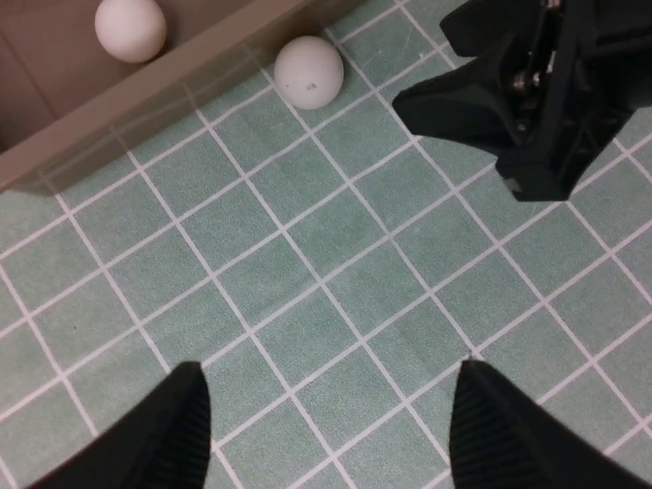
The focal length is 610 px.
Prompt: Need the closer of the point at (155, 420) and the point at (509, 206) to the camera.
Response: the point at (155, 420)

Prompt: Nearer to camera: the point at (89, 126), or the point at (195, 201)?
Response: the point at (89, 126)

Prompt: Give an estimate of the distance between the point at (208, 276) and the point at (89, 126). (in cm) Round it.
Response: 11cm

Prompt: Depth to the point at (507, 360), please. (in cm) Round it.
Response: 33cm

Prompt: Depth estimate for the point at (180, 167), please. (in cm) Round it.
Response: 36cm

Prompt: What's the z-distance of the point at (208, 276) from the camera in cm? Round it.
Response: 35cm

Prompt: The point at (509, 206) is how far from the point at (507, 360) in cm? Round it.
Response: 9cm

